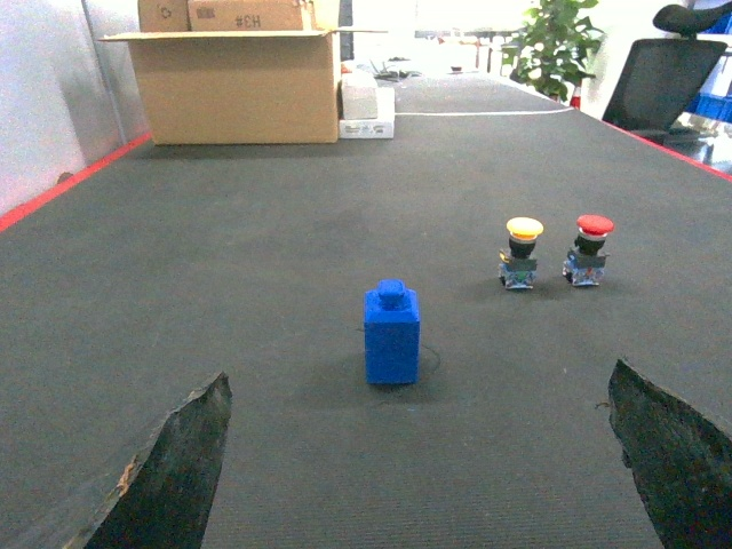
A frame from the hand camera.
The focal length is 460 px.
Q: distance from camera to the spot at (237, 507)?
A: 31.5 centimeters
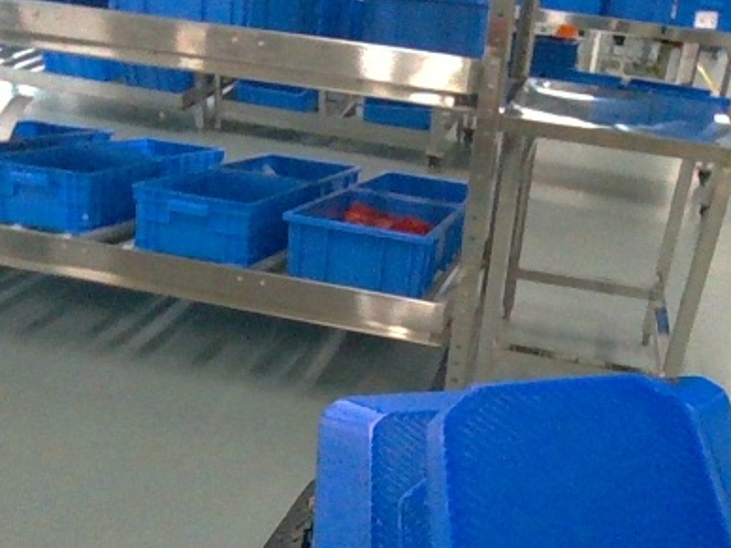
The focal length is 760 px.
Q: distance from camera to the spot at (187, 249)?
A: 197.2 centimeters
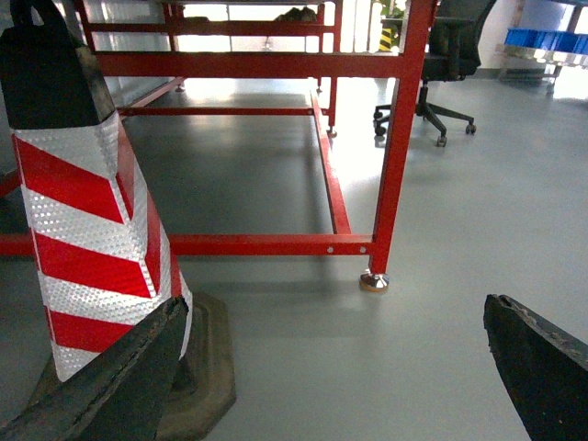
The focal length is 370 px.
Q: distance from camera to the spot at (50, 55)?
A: 42.2 centimeters
